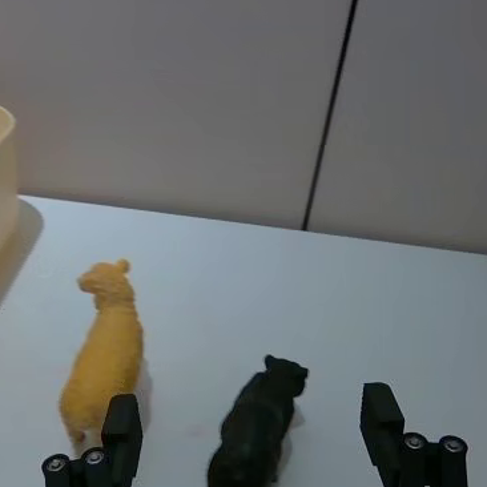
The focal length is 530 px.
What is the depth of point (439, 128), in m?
0.408
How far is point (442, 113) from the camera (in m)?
0.402
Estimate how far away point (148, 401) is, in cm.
28.2
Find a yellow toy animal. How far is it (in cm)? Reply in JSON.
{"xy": [104, 373], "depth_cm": 21.7}
